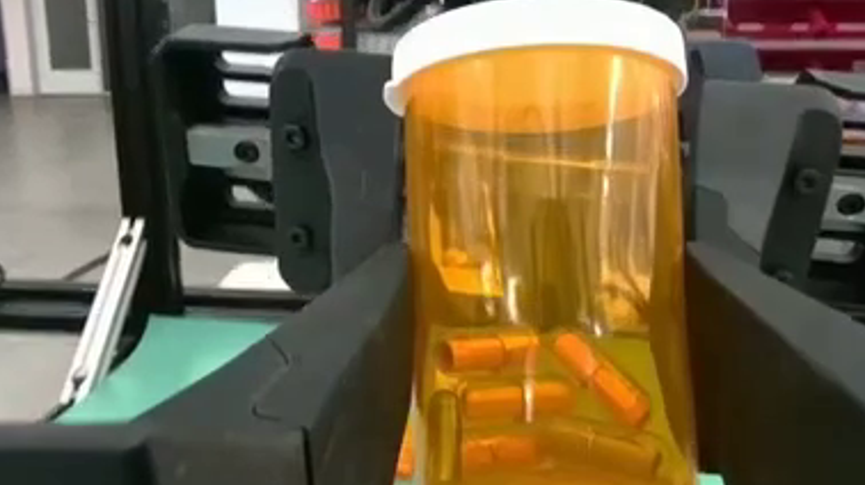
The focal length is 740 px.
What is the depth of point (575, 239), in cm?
8.7
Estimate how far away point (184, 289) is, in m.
0.682
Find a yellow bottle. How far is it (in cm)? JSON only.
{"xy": [536, 85], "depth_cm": 9.0}
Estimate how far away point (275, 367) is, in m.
0.068
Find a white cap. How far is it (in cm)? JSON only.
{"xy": [550, 19], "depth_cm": 9.1}
